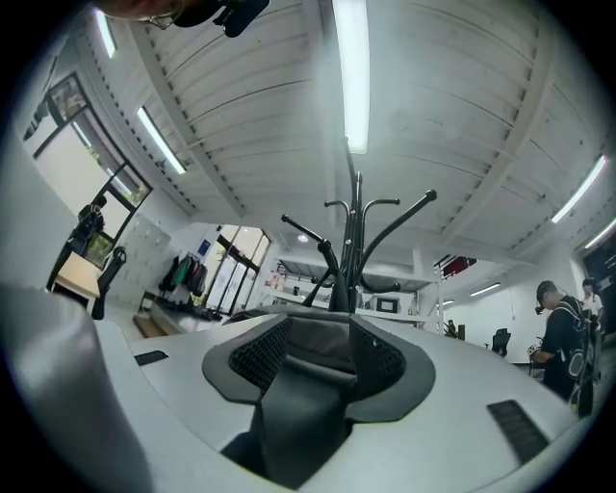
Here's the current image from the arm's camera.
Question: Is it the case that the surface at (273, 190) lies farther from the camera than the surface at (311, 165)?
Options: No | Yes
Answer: Yes

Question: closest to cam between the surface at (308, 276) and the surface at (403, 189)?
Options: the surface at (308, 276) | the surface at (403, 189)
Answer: the surface at (403, 189)

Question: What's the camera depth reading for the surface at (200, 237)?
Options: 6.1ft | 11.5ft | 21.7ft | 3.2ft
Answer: 11.5ft

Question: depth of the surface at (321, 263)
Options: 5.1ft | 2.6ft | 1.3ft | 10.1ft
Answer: 5.1ft

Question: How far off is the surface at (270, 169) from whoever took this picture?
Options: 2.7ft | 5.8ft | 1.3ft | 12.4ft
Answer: 5.8ft

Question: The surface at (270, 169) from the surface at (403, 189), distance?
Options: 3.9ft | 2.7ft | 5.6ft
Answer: 5.6ft

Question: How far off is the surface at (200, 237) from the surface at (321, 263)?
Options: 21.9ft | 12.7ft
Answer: 12.7ft

